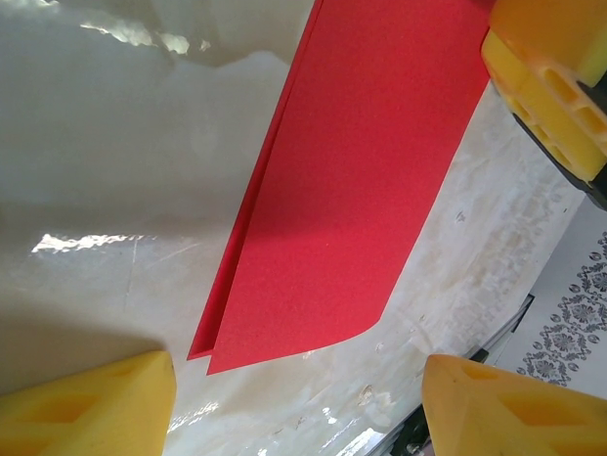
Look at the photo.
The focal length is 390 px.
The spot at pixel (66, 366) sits 3 inches from the camera.
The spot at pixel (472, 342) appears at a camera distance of 17 inches.
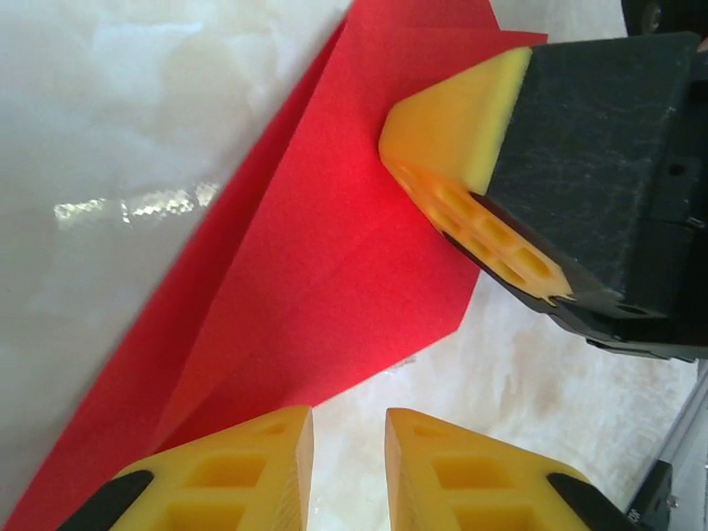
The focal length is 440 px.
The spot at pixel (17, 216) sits 3 inches from the camera.
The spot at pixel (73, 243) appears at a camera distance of 3 inches.
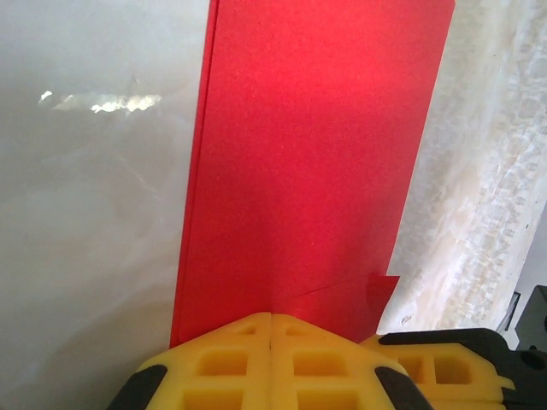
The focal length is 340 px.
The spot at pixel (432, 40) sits 4 inches from the camera.
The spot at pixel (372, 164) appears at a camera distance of 4 inches.
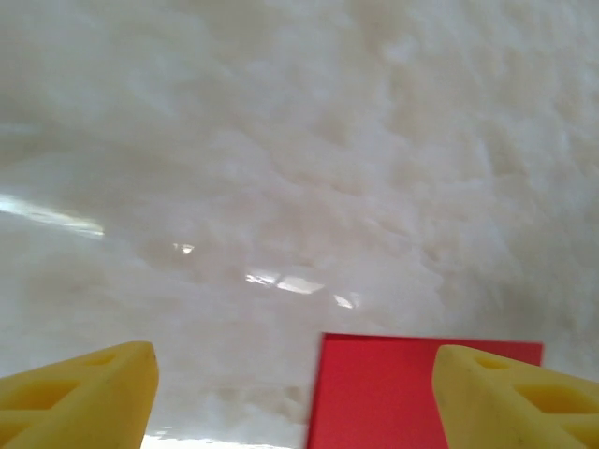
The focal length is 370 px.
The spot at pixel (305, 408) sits 8 inches from the camera.
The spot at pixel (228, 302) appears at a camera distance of 7 inches.
